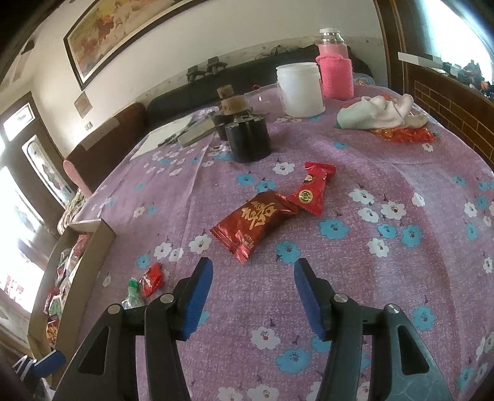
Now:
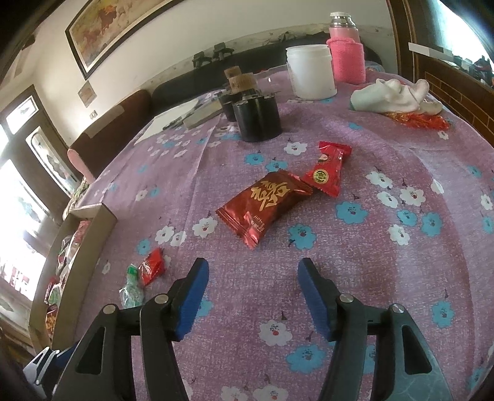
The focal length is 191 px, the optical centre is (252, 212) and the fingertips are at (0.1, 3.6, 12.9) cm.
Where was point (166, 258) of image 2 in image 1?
[165, 272]
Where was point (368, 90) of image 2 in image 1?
[354, 108]
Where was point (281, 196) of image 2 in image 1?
[269, 216]
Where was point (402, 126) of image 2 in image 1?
[387, 141]
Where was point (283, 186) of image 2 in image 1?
[271, 206]
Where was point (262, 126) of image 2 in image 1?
[252, 147]
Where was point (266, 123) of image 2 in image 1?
[256, 144]
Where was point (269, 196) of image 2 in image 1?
[258, 216]
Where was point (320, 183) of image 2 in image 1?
[304, 203]
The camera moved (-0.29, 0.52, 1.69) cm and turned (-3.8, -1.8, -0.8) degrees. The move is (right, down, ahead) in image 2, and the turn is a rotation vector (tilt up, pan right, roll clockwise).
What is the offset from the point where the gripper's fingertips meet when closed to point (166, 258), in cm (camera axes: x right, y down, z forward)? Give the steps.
Same point in image 1: (165, 272)
Lens distortion: too large to triangulate
Estimated depth: about 16.6 cm
Right of the camera: about -8.2 cm
Down from the camera: about 4.5 cm
From the fingertips = (right, down, depth) - fingertips = (-8.2, 4.5, 16.6) - (0.1, 3.6, 12.9) = (-8.3, 0.9, 3.7) cm
Is that point where the fingertips would close? no
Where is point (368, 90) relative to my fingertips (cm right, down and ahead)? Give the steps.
Same point in image 1: (354, 108)
Lens distortion: too large to triangulate
Estimated depth: about 18.6 cm
Right of the camera: about 16.1 cm
Down from the camera: about -16.8 cm
From the fingertips = (right, down, depth) - fingertips = (16.1, -16.8, 18.6) - (0.1, 3.6, 12.9) = (16.0, -20.4, 5.7) cm
Is that point where the fingertips would close? no
